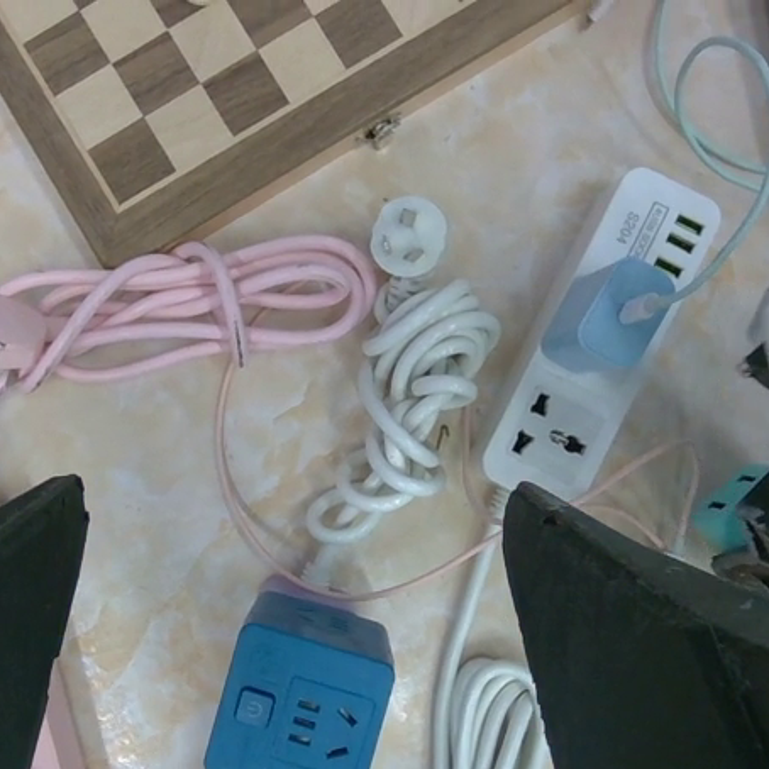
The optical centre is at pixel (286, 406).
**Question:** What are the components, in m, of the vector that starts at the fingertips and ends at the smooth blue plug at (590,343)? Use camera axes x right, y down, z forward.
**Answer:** 0.118, -0.044, 0.135

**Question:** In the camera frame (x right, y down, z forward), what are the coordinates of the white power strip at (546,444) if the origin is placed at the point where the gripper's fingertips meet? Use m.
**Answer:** 0.116, -0.002, 0.177

